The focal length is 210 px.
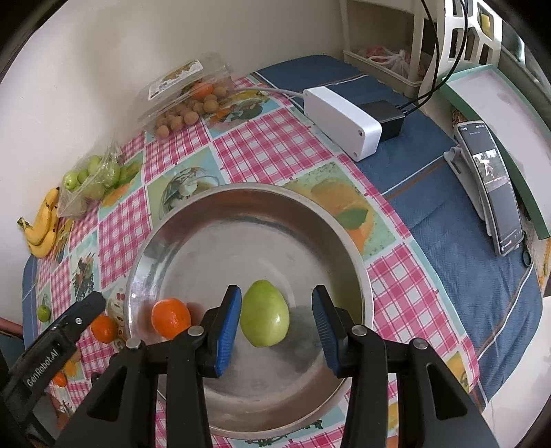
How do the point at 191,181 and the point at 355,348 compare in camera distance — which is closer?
the point at 355,348

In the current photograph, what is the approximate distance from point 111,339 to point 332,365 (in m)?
0.264

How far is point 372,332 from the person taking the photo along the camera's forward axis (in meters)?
0.072

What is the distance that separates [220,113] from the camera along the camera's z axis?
0.308 m

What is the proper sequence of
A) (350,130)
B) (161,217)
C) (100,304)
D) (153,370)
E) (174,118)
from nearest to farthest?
(153,370)
(100,304)
(350,130)
(161,217)
(174,118)

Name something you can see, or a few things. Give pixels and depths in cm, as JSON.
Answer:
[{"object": "metal bowl", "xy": [193, 221], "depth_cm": 21.3}, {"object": "green fruit", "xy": [264, 314], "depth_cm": 14.8}, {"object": "checked tablecloth", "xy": [276, 145], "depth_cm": 25.2}]

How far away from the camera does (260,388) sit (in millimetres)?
154

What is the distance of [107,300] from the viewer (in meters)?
0.219

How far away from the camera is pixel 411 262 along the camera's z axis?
169 mm

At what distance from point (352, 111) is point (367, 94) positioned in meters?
0.144

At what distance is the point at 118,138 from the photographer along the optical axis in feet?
1.122

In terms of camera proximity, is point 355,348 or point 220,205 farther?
point 220,205

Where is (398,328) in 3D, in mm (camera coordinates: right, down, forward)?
(110, 81, 150)

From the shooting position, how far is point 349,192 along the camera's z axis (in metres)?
0.209

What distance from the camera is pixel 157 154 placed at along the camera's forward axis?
30.2 centimetres

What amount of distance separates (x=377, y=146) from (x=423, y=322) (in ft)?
0.634

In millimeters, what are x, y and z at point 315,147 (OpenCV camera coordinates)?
(51, -110, 240)

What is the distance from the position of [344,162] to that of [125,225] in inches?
12.26
